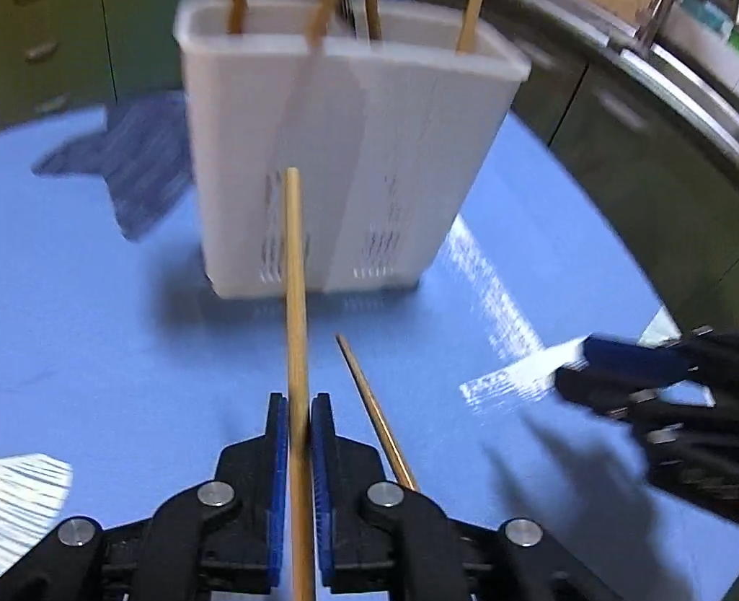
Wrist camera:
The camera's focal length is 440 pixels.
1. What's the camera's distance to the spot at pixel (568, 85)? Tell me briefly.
The spot at pixel (568, 85) lies at roughly 66.3 centimetres from the camera.
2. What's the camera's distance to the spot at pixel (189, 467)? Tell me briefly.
The spot at pixel (189, 467) lies at roughly 19.2 centimetres from the camera.
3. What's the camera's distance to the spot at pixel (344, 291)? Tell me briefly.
The spot at pixel (344, 291) lies at roughly 27.4 centimetres from the camera.
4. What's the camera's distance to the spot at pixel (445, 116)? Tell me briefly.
The spot at pixel (445, 116) lies at roughly 17.2 centimetres from the camera.
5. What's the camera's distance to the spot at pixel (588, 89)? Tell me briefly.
The spot at pixel (588, 89) lies at roughly 63.8 centimetres from the camera.
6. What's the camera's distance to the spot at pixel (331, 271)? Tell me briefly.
The spot at pixel (331, 271) lies at roughly 25.1 centimetres from the camera.
